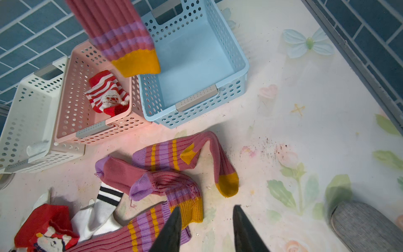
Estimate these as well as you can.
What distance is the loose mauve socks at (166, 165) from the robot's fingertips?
0.239 m
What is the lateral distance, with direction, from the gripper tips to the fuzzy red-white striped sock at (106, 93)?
Left: 0.247 m
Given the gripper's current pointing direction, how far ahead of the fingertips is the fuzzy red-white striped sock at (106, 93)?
0.295 m
